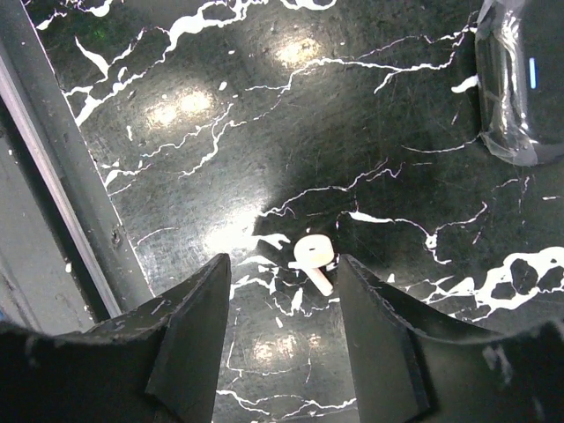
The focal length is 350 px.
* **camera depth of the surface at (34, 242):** 0.197 m
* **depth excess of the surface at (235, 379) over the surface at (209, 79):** 0.034 m
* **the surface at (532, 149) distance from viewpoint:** 0.123 m
